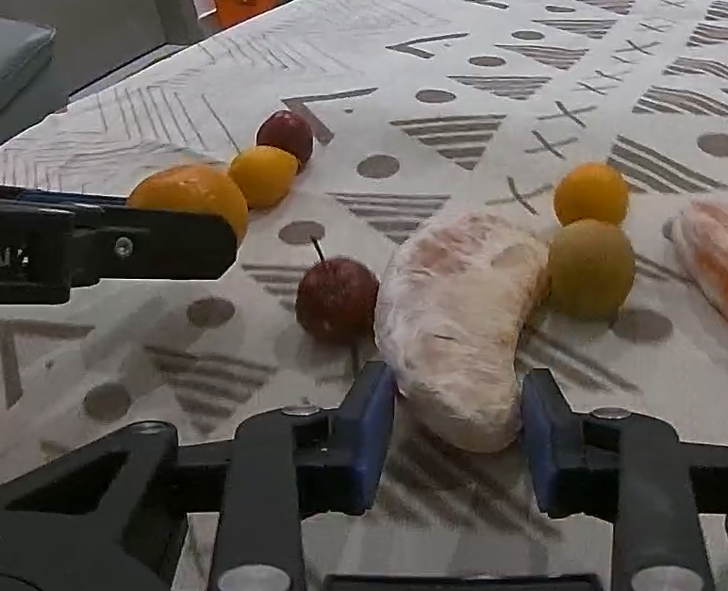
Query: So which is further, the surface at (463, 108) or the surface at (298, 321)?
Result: It's the surface at (463, 108).
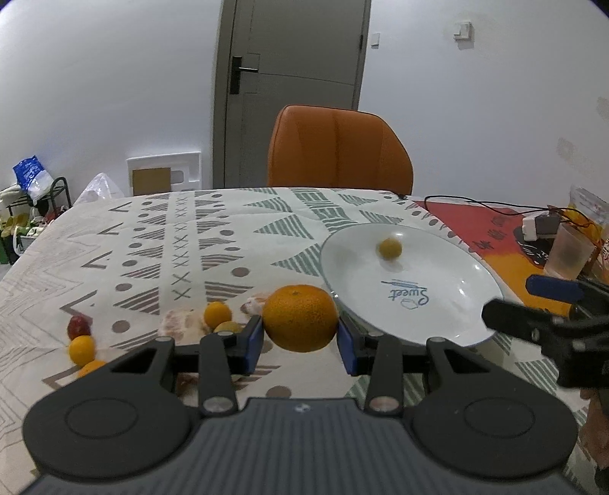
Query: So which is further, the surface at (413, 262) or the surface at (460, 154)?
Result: It's the surface at (460, 154).
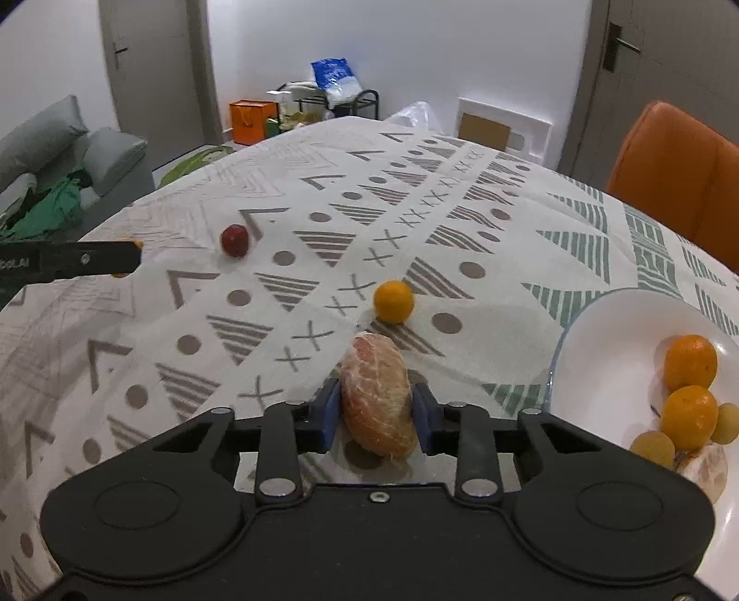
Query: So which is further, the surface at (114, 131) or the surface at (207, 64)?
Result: It's the surface at (207, 64).
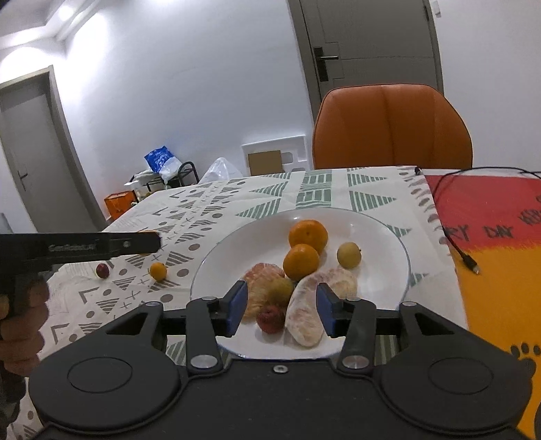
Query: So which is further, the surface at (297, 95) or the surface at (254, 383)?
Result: It's the surface at (297, 95).
